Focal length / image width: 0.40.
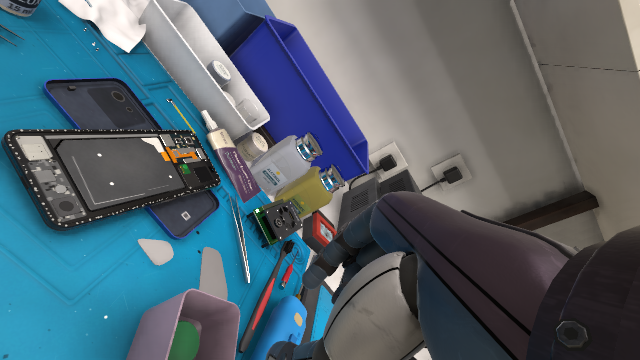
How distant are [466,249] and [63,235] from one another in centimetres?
23.6

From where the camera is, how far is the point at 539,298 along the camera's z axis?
0.046 meters

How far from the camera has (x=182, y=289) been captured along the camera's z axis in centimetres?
23.1

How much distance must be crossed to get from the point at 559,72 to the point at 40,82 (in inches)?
31.06

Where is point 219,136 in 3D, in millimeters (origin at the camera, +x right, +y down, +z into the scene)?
(-129, -56, 350)

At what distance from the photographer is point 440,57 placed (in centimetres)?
64.6

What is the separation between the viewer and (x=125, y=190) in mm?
216

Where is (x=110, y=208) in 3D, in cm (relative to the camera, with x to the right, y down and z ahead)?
(-15.5, 2.1, 20.1)

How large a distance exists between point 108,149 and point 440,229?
25.4 centimetres

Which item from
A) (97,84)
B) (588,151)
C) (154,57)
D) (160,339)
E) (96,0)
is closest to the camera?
(160,339)

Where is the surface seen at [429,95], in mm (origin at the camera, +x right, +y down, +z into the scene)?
(276, -213, 685)

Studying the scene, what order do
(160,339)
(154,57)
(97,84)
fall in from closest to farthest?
(160,339) < (97,84) < (154,57)

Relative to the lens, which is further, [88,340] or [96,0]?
[96,0]

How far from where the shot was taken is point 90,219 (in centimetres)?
18.6

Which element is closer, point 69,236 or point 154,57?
point 69,236

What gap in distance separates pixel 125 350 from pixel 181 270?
0.068m

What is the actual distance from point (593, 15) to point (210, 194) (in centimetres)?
59.4

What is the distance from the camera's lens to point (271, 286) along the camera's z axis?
312mm

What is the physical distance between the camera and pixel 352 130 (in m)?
0.634

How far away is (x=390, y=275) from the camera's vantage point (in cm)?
7.3

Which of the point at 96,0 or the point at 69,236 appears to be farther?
the point at 96,0

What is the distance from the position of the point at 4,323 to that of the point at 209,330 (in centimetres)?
11.6

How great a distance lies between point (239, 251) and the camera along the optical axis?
30.2 cm
